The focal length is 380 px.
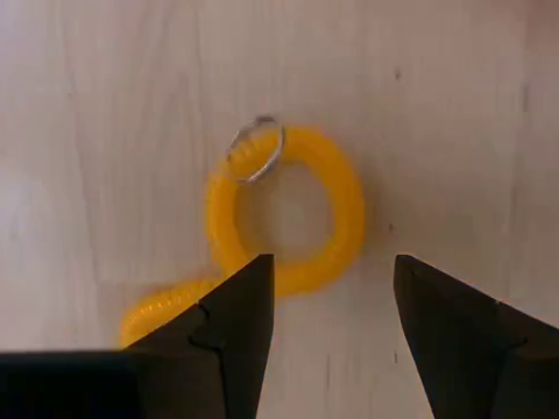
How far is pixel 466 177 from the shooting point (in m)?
0.115

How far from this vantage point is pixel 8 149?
137 millimetres

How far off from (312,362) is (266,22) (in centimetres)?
11.5

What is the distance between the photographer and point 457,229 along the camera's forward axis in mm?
119

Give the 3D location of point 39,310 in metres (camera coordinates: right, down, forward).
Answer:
(-0.091, 0.038, 0.149)

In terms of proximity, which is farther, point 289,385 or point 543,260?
point 289,385

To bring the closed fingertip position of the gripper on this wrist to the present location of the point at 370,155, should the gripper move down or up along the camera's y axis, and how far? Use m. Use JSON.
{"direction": "up", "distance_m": 0.035}

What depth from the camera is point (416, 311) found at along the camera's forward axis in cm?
8.8

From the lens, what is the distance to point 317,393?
0.454ft

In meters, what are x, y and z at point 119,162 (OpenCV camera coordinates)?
(-0.054, -0.016, 0.132)

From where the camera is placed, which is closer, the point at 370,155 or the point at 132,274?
the point at 370,155

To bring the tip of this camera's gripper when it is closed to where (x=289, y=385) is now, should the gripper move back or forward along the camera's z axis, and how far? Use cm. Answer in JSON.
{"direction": "forward", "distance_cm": 3.1}

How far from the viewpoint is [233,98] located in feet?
0.399

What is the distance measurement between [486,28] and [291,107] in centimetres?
6.2

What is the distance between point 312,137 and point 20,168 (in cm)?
10.4

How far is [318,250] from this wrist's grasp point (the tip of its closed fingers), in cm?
2.0

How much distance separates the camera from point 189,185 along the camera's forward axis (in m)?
0.130

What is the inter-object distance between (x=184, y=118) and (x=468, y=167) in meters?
0.092

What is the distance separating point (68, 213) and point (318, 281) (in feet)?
0.301

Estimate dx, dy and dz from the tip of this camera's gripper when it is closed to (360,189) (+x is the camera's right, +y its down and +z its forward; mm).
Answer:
(8, -24, 10)

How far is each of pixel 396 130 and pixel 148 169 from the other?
3.27 inches

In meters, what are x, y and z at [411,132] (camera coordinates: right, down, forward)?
(0.041, -0.024, 0.115)

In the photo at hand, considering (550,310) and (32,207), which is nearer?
(550,310)

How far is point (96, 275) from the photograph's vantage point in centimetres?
14.2

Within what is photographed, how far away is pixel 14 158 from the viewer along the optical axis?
137 millimetres
